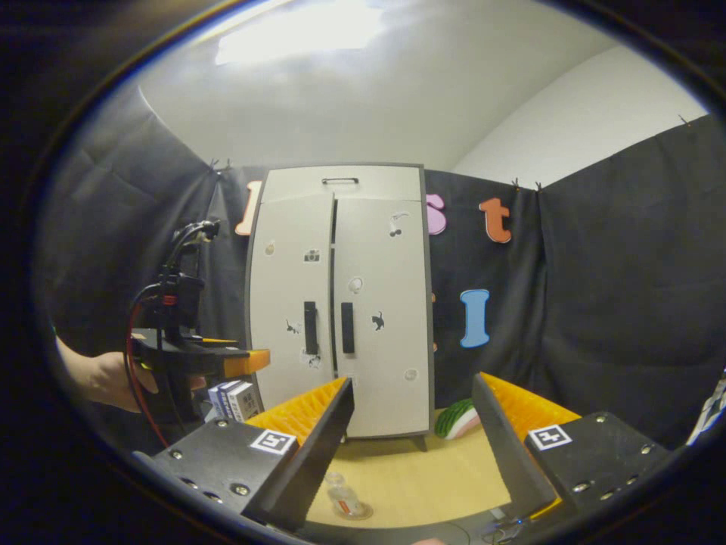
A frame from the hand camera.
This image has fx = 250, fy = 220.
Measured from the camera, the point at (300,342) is 25.5 in away.
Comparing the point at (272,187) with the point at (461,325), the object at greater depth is the point at (461,325).
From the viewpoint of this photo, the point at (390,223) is 28.1 in away.
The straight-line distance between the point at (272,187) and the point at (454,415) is 45.5 in.
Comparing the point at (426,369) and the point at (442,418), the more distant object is the point at (442,418).
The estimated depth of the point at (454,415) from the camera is 29.8 in.
